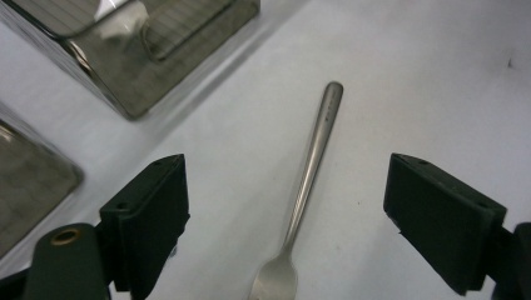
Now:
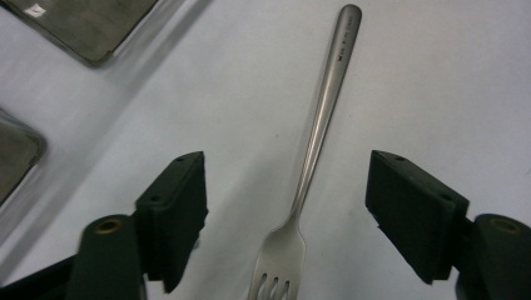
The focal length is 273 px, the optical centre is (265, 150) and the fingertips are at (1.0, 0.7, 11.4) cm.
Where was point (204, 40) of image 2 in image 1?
[220, 104]
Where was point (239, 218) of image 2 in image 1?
[237, 247]
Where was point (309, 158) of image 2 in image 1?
[300, 197]
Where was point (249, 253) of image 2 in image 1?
[245, 281]
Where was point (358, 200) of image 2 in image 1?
[345, 236]
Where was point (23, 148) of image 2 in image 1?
[65, 179]
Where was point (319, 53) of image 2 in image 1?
[310, 115]
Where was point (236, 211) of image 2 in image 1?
[234, 241]
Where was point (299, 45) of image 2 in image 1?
[294, 109]
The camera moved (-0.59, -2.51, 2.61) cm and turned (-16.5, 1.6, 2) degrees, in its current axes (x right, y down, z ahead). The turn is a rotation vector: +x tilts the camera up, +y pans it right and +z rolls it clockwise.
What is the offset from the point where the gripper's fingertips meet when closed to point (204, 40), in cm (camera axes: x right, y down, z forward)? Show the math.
In image 1: (220, 104)
Lens distortion: small
With the camera's turn undone = (220, 104) rotated by (16.5, -1.6, -2) degrees = (204, 18)
Shift in y = 18 - 40 = -22 px
Pixels from centre = 18 - 150 = -132 px
Depth = (focal length · move down - pixels from centre · move ahead) / shift = (273 · (-2.51) - (-132) · 2.61) / (-22) = (-685.23 - (-344.52)) / (-22) = -340.71 / (-22) = 15.5 cm
Right of the camera = (x - centre x) · depth / focal length = (204 - 265) · 15.5 / 273 = -3.5 cm
Down from the camera = (y - centre y) · depth / focal length = (40 - 150) · 15.5 / 273 = -6.2 cm
Offset = (right, down, depth) - fingertips = (-3.5, -6.2, 15.5) - (1.0, 0.7, 11.4) = (-4.5, -6.9, 4.1) cm
Would closing now pinch that exact spot? no
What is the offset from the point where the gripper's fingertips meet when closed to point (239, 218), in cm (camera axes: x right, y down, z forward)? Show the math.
In image 1: (237, 247)
Lens distortion: small
With the camera's turn undone = (237, 247) rotated by (16.5, -1.6, -2) degrees = (233, 166)
Shift in y = 166 - 218 = -52 px
Pixels from centre = 166 - 150 = 16 px
Depth = (focal length · move down - pixels from centre · move ahead) / shift = (273 · (-2.51) - 16 · 2.61) / (-52) = (-685.23 - 41.76) / (-52) = -726.99 / (-52) = 14.0 cm
Right of the camera = (x - centre x) · depth / focal length = (239 - 265) · 14.0 / 273 = -1.3 cm
Down from the camera = (y - centre y) · depth / focal length = (218 - 150) · 14.0 / 273 = 3.5 cm
Offset = (right, down, depth) - fingertips = (-1.3, 3.5, 14.0) - (1.0, 0.7, 11.4) = (-2.3, 2.8, 2.6) cm
Would closing now pinch that exact spot? no
